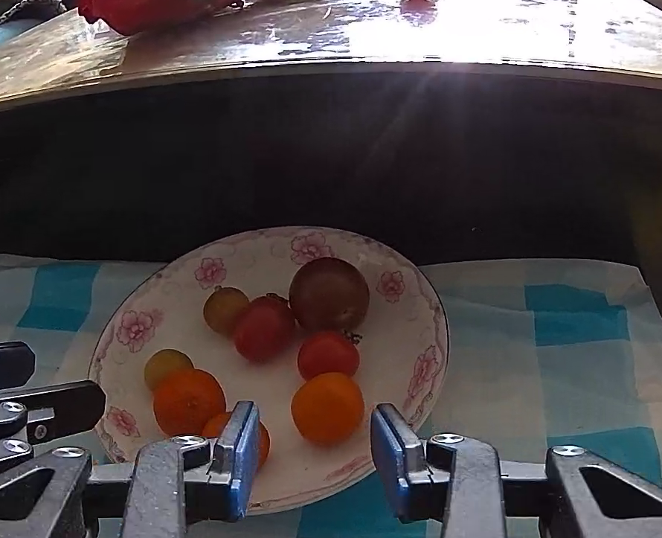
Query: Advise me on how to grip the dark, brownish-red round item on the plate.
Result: Close the jaws gently around its sides and use light force so the skin isn't bruised or split.
Query: How far does the glossy low table at 463,33 lie from the point of view of this shot? Reply in plain English.
Result: The picture puts the glossy low table at 463,33 at a depth of 26.5 centimeters.
Query: farther from camera: point 356,408 or point 246,170? Reply in plain English.
Result: Measured from the camera, the farther of point 356,408 and point 246,170 is point 246,170.
Query: How far does the blue checked cloth at 537,346 lie from the point of view of this shot? Reply in plain English.
Result: Relative to the camera, the blue checked cloth at 537,346 sits at a depth of 26.6 centimeters.
Query: Does point 88,193 appear closer to the camera than point 280,82 in this picture? (yes/no)
Result: no
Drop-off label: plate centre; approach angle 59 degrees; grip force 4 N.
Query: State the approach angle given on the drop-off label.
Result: 59 degrees
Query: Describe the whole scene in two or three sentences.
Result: A white plate with pink flowers holds several small round fruits in orange, red, greenish-yellow and dark brownish-red. It sits on a blue and white checked cloth, with the gripper's jaws in the foreground. Behind it is a dark area beneath a shiny raised surface, which has a red object on top.
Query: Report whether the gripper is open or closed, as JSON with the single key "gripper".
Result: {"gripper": "open"}
